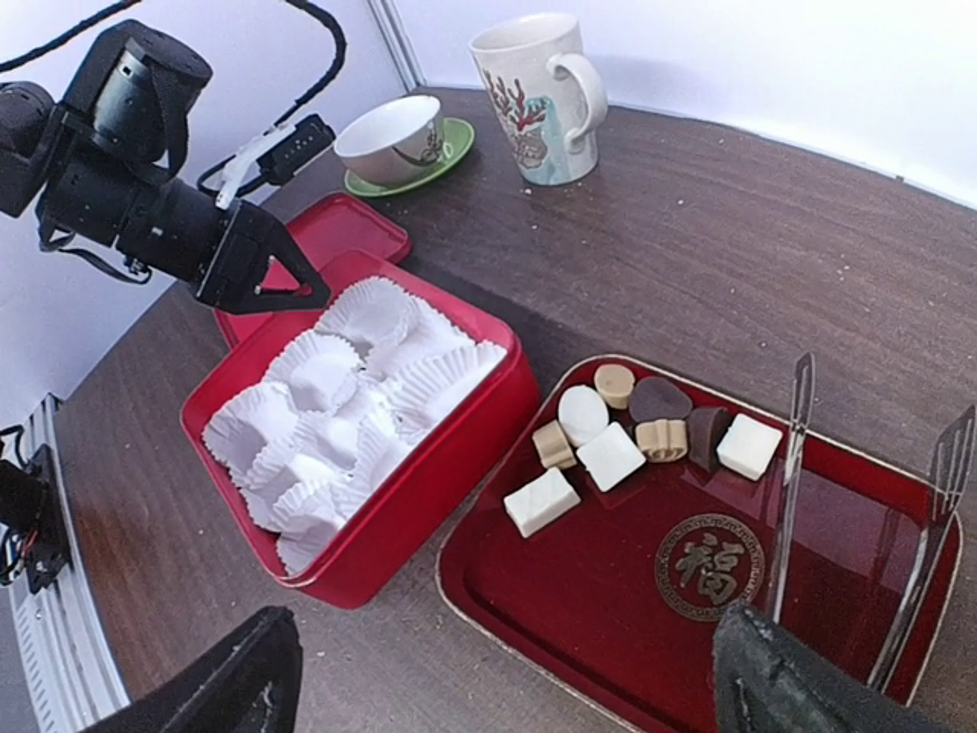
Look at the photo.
The gap between the jaw tips and the red tray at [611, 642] is about 15.9 centimetres.
The gap between the jaw tips and the red box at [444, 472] is about 17.6 centimetres.
The gap between the jaw tips and the chocolate is about 17.7 centimetres.
